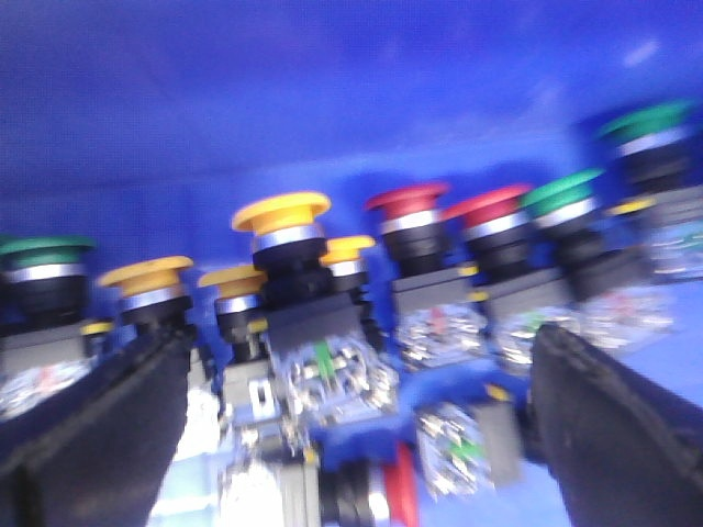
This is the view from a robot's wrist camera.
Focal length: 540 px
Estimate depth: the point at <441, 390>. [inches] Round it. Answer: Approximately 9 in.
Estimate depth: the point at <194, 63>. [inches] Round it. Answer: Approximately 6 in.
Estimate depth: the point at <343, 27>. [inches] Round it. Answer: Approximately 6 in.
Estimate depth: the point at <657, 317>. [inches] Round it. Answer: Approximately 9 in.
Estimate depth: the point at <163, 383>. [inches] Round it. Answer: Approximately 4 in.
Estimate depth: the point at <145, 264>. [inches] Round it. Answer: Approximately 8 in.
